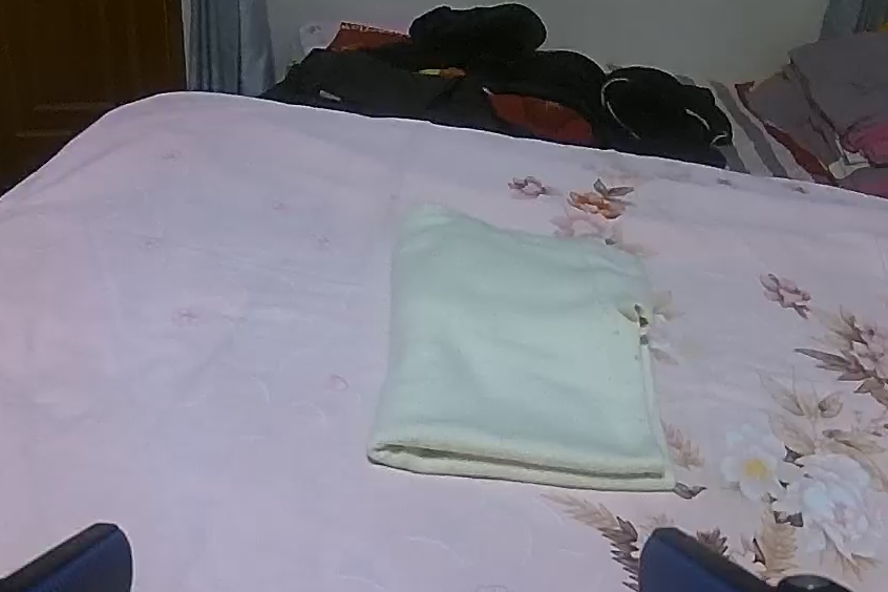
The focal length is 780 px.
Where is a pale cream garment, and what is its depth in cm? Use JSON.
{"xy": [519, 350], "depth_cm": 49.5}
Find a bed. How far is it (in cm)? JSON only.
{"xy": [198, 308], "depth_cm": 56.3}
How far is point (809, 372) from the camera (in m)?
0.544
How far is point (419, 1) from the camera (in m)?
2.091
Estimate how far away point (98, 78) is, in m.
2.301
